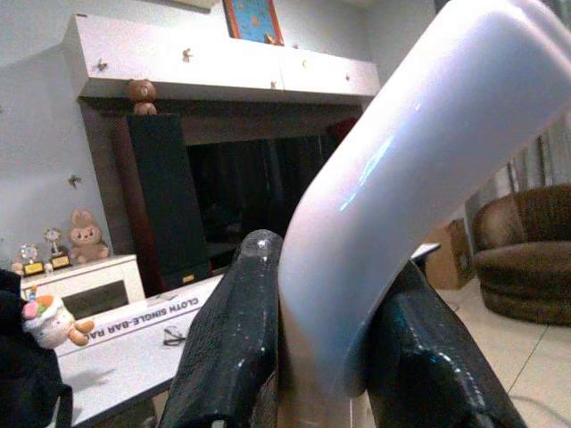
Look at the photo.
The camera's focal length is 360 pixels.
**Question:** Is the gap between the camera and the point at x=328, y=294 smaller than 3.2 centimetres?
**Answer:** no

